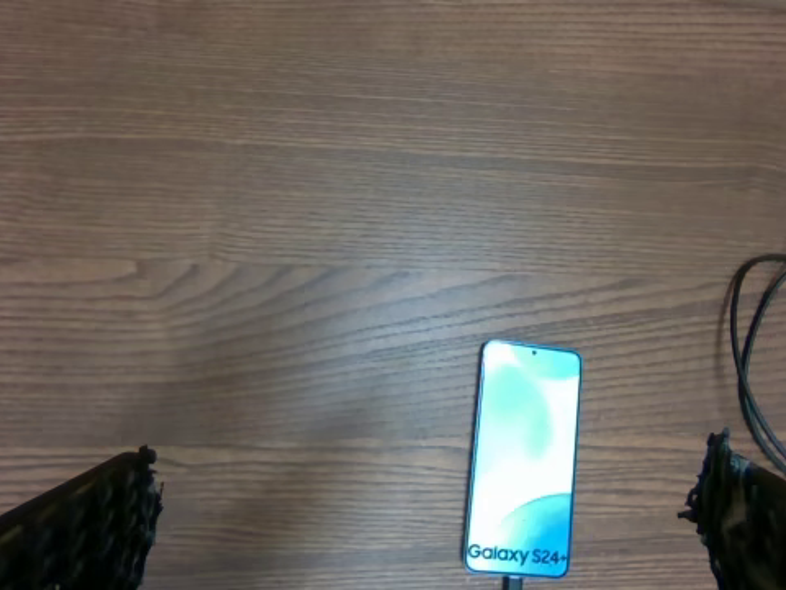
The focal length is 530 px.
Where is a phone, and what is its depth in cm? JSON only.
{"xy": [528, 415], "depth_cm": 37.9}
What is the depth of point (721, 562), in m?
0.09
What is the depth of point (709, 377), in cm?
41.5
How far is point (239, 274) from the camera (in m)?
0.37
